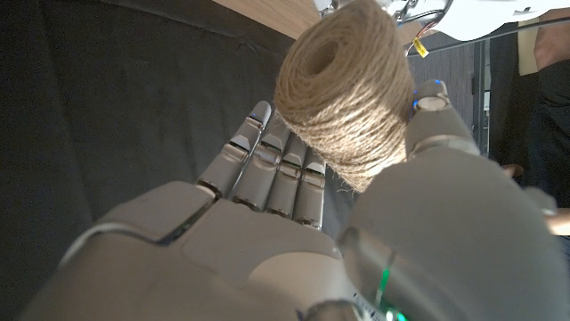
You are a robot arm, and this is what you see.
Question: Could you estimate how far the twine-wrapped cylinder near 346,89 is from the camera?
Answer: 83 millimetres

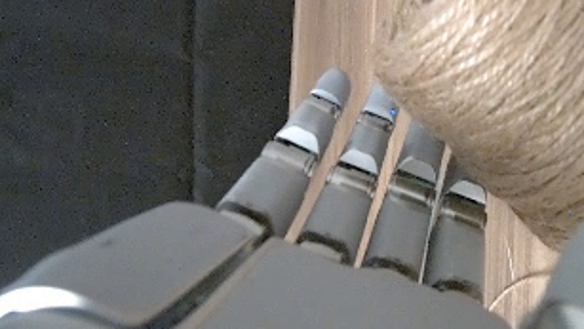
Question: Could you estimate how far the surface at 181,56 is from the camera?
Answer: 512 millimetres

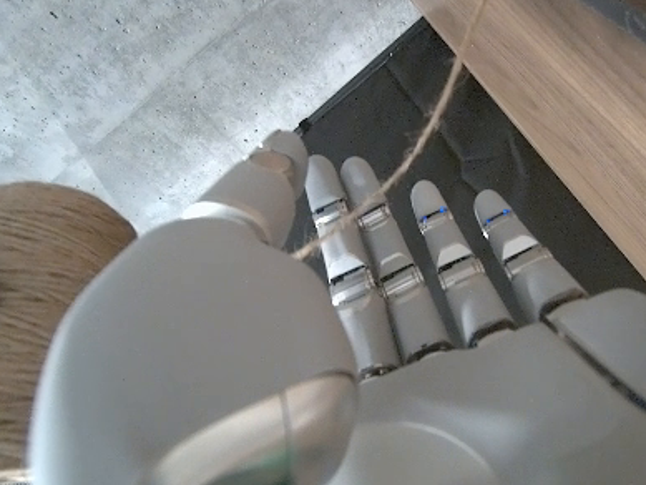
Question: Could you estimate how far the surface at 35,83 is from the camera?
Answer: 804 millimetres

